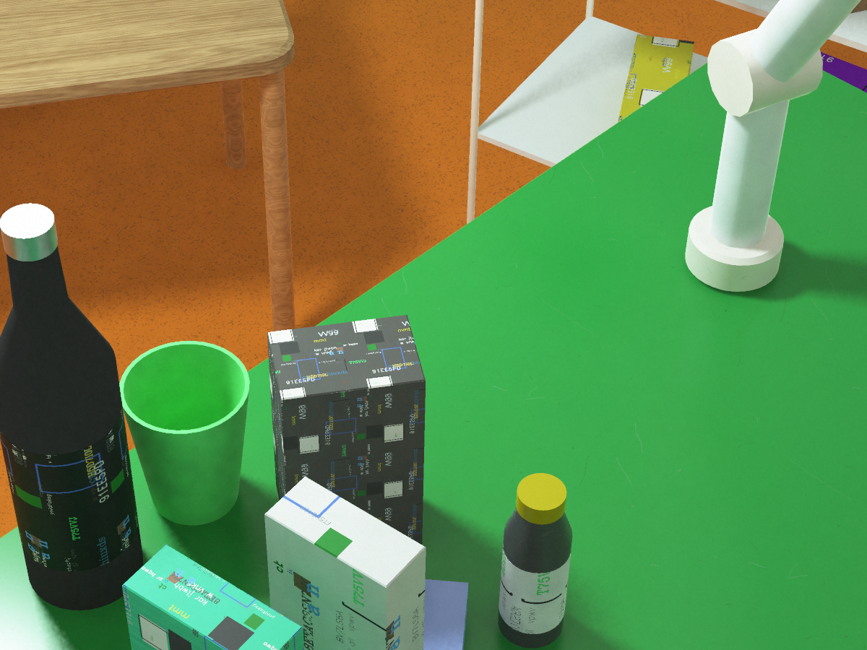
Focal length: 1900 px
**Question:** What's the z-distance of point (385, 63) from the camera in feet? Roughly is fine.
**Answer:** I'd estimate 9 ft.

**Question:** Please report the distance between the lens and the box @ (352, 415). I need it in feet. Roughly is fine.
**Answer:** That's 4 ft.

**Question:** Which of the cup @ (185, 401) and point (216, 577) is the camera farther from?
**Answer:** The cup @ (185, 401) is the farther one.

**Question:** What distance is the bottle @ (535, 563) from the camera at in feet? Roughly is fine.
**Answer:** 4 ft or so.

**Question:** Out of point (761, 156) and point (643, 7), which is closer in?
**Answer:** That's point (761, 156).

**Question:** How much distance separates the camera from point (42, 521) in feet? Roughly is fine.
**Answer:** The depth is 4 ft.

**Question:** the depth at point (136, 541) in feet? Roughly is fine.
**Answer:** Depth: 4 ft.

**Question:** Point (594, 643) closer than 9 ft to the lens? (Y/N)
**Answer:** Y

